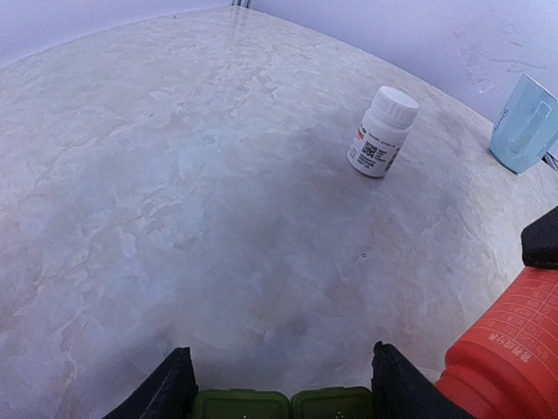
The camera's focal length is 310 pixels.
Should the photographer's focus distance for the orange bottle located at (500, 374) be set nearer or farther compared with that for the pale blue mug? -> Nearer
To keep a tool well away from the pale blue mug, on which side of the white pill bottle located at (382, 133) should it wait, right or left in the image? -> Left
Suppose this photo were printed on window glass so it reads correctly from indoors. Seen from indoors, is the pale blue mug to the right or left of the white pill bottle located at (382, 133)? -> Right
With fake shallow focus locked on the nearest part of the scene, which of the pale blue mug or the orange bottle located at (500, 374) would look softer? -> The pale blue mug
If the photo is trimmed a little at a time from the bottom, which of the pale blue mug or the orange bottle located at (500, 374) gets cut off first? -> The orange bottle
